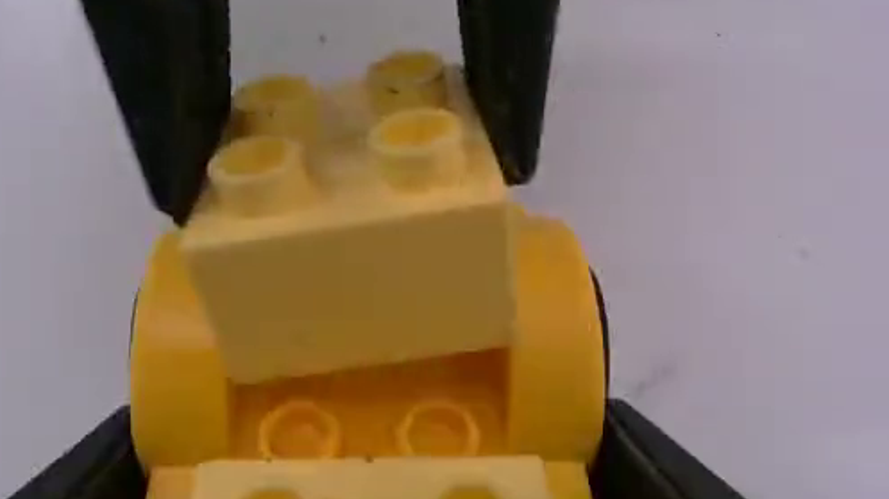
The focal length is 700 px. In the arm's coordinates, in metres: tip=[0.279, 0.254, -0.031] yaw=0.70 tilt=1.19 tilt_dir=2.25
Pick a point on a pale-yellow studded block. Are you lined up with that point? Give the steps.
Pale-yellow studded block: at (353, 292)
Where the gripper would land if lowered vertically: (381, 442)
Gap right in the picture: about -0.003 m
Gap up in the picture: about 0.001 m
Picture right, in the arm's axes = (cos(yaw), sin(yaw)) = (cos(0.70), sin(0.70)) = (0.765, 0.644)
Picture up, in the arm's axes = (-sin(yaw), cos(yaw)) = (-0.644, 0.765)
Move = gap right * picture right + gap up * picture up = -0.003 * (0.765, 0.644) + 0.001 * (-0.644, 0.765) = (-0.003, -0.001) m
Target = tip + move = (0.279, 0.254) + (-0.003, -0.001) = (0.276, 0.253) m
Length of the move = sqrt((-0.003)^2 + (-0.001)^2) = 0.003 m
Lined up (within 0.02 m)? 0.003 < 0.02, so yes
